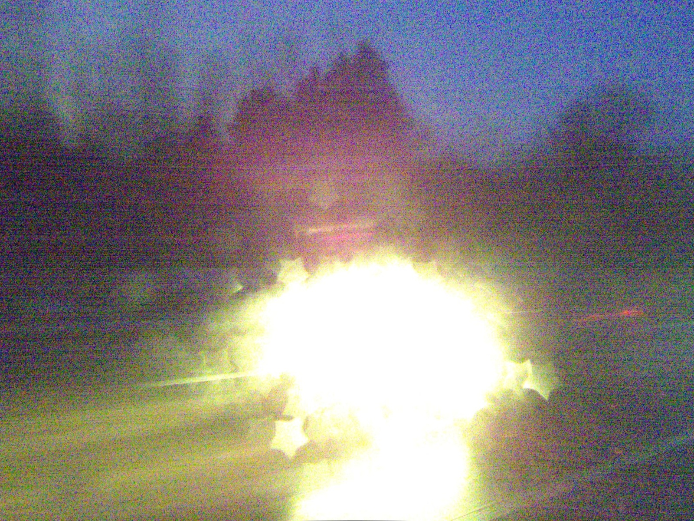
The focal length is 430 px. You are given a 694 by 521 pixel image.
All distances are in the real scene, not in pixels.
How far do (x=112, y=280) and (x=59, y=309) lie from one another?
1.94 m

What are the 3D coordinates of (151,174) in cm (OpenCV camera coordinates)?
(-693, -293, 1536)

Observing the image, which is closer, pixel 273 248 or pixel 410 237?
pixel 273 248

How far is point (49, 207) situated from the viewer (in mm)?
12531

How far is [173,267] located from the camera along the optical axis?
13612 millimetres

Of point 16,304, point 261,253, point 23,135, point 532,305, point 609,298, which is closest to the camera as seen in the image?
point 532,305

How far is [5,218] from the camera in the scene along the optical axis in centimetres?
1281

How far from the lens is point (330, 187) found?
19866 mm

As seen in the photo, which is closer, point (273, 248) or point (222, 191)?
point (273, 248)

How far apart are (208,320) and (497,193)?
16167 millimetres

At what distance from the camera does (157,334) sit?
31.8 feet

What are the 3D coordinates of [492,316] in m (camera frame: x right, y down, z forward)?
(1.67, 0.61, 4.86)

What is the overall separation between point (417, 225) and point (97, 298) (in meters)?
12.8

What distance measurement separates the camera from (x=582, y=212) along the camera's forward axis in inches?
943

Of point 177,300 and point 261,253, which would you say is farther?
point 261,253

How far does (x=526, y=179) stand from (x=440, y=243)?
5.73m

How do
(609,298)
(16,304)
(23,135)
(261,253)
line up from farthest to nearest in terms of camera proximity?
1. (23,135)
2. (261,253)
3. (16,304)
4. (609,298)

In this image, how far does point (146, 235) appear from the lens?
45.5 feet

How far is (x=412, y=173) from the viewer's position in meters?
23.0

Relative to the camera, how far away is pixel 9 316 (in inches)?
387

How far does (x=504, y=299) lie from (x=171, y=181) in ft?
46.1

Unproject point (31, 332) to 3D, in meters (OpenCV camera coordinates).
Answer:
(-6.17, 1.36, 8.52)

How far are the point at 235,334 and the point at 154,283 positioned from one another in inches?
167
